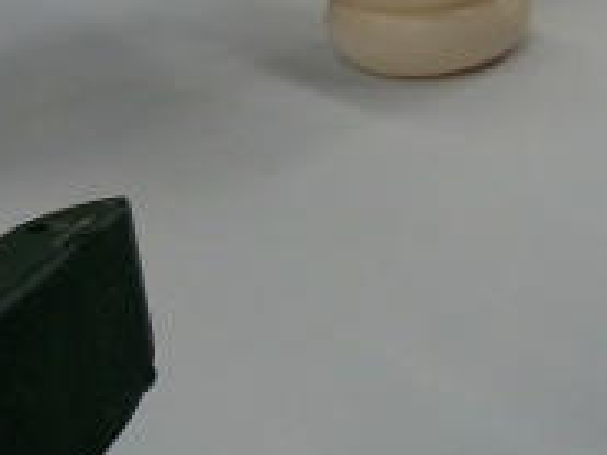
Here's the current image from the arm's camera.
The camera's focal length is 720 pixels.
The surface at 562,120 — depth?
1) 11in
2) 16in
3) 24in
1
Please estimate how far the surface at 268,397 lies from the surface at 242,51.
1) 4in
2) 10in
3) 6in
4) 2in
2
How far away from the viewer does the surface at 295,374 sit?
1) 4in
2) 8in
2
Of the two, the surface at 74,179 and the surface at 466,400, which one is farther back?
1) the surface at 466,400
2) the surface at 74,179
2
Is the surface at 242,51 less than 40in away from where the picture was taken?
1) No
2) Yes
2
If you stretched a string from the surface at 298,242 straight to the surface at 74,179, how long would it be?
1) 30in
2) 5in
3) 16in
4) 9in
2
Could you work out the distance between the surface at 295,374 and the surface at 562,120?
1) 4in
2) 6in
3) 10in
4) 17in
2
